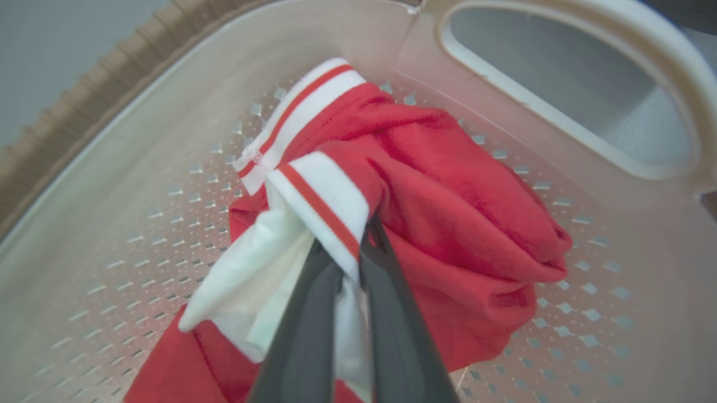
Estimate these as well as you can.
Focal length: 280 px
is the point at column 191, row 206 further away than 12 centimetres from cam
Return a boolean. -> True
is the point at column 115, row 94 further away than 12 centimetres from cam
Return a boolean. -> False
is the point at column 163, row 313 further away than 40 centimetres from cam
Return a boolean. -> False
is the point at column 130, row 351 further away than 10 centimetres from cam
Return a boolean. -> True
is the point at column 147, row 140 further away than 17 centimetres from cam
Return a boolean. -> False
